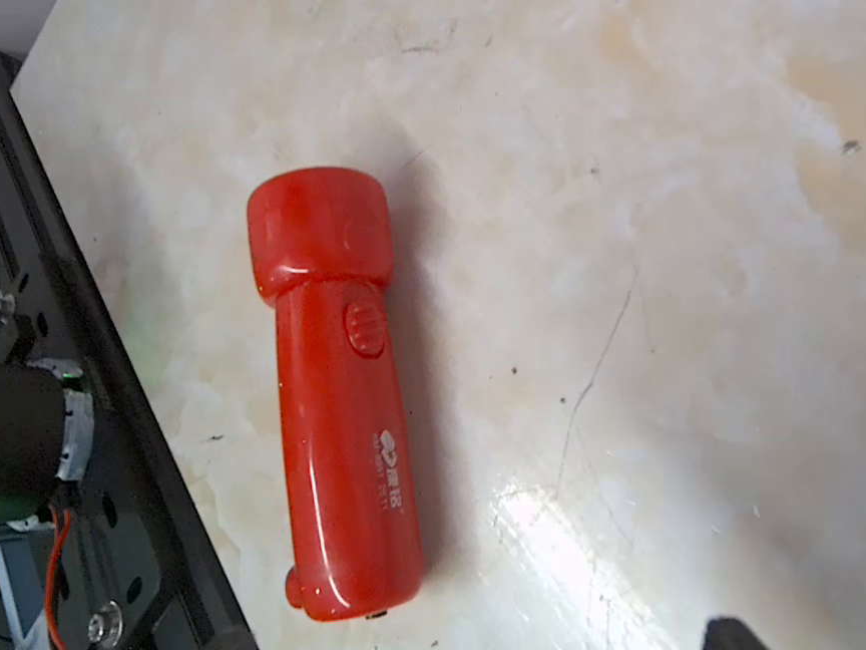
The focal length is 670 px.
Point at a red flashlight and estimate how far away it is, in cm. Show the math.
Pixel: (319, 211)
Endpoints: (281, 398), (398, 386)
Apparent span = √((398 - 281)² + (398 - 386)²) = 118 px
Physical span ≈ 3.5 cm
Distance = focal length × physical span / apparent span = 670 × 3.5 / 118 = 19.9 cm
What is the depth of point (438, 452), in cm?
21.6
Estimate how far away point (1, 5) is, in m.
0.512
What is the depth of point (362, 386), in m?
0.202
